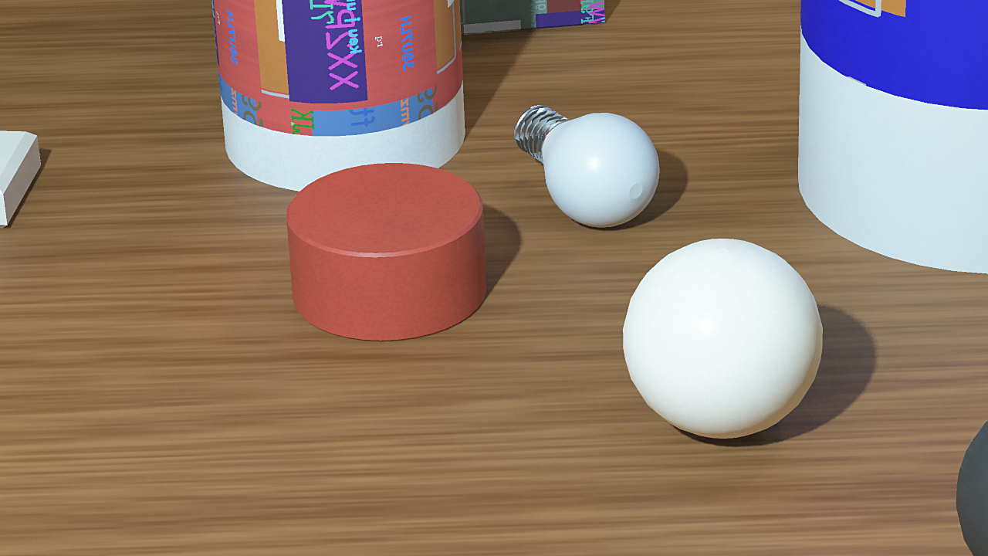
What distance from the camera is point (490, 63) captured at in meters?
0.743

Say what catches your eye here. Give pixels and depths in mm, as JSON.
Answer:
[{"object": "cylinder", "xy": [387, 251], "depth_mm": 614}]

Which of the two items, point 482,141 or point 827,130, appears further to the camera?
point 482,141

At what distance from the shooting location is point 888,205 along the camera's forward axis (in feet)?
2.107

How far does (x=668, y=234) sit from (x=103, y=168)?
5.52 inches

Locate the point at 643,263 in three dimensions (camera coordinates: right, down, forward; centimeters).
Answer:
(3.3, -0.3, 65.0)

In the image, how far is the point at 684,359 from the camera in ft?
1.850

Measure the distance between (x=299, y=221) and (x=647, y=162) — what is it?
3.23 inches

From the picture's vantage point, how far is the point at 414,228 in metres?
0.622

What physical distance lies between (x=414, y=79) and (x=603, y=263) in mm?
66

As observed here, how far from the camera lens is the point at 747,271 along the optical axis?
0.567 meters

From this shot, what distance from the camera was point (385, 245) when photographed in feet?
2.021

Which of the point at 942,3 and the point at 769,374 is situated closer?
the point at 769,374

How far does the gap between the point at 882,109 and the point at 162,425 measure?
0.559ft

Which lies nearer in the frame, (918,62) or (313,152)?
(918,62)

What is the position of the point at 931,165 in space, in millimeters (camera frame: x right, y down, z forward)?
(95, -24, 632)

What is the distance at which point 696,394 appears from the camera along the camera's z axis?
0.566 metres

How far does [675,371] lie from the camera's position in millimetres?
565
